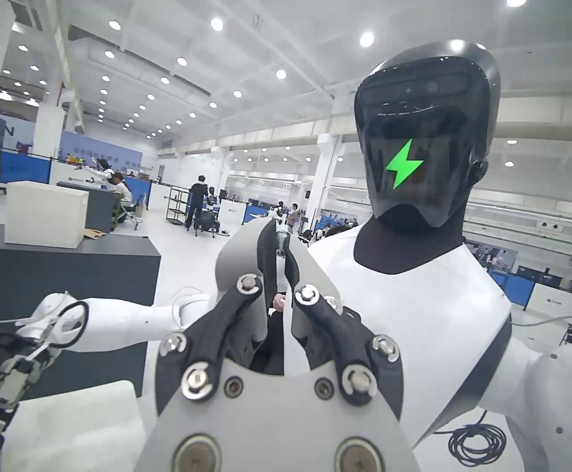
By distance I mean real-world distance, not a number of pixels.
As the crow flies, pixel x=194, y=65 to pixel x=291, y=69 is 2.31 meters.
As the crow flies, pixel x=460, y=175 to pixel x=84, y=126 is 9.53 meters.
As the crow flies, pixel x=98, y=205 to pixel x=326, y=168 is 5.01 meters.
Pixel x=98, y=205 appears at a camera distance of 3.02 meters.
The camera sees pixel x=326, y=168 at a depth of 5.77 meters.
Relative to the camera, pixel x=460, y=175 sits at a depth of 0.24 meters.
